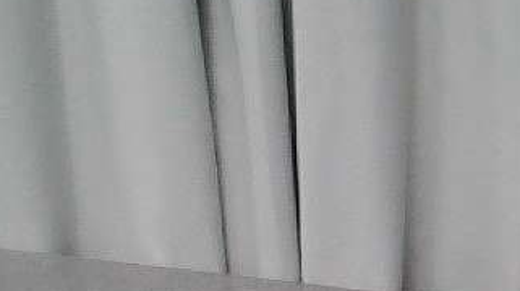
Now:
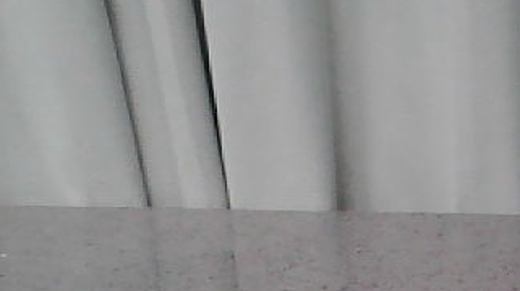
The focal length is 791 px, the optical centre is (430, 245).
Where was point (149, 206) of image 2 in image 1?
[228, 272]
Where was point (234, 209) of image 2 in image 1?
[306, 283]
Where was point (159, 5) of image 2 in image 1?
[258, 93]
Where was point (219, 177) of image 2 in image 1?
[295, 251]
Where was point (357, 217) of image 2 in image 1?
out of view
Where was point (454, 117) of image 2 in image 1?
out of view
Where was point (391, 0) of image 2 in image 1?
[472, 105]
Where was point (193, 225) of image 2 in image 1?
out of view
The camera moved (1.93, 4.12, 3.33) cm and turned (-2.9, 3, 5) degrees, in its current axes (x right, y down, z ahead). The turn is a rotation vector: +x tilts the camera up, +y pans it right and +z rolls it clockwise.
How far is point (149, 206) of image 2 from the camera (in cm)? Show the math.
In image 1: (228, 272)
Lens distortion: small
Without the rotation = (228, 272) rotated by (2.9, -3, -5) degrees = (185, 252)
Parallax in y = 252 - 206 = 46 px
Pixels from centre = 252 - 245 = 7 px
Depth = (focal length * move down - pixels from centre * move ahead) / parallax = (791 * 4.12 - 7 * 3.33) / 46 = (3258.92 - 23.31) / 46 = 3235.61 / 46 = 70.3 cm
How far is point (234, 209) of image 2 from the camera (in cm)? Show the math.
In image 1: (306, 283)
Lens distortion: small
Without the rotation = (306, 283) rotated by (2.9, -3, -5) degrees = (266, 256)
Parallax in y = 256 - 209 = 47 px
Pixels from centre = 256 - 245 = 11 px
Depth = (focal length * move down - pixels from centre * move ahead) / parallax = (791 * 4.12 - 11 * 3.33) / 47 = (3258.92 - 36.63) / 47 = 3222.29 / 47 = 68.6 cm
